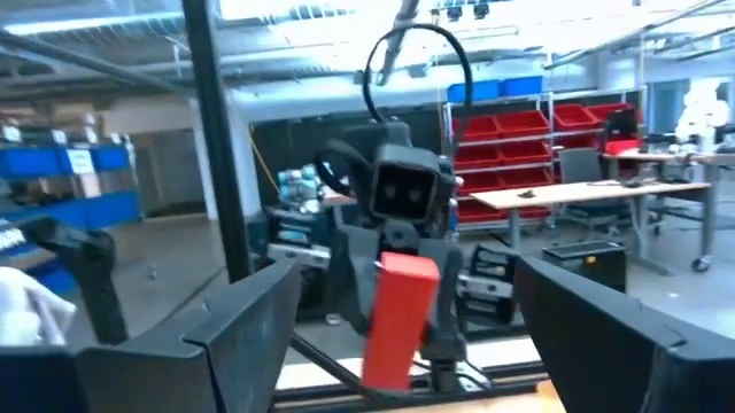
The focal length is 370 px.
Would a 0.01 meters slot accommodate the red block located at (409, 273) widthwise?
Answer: No
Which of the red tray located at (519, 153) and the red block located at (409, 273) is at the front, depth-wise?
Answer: The red block
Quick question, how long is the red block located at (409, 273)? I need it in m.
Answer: About 0.06 meters
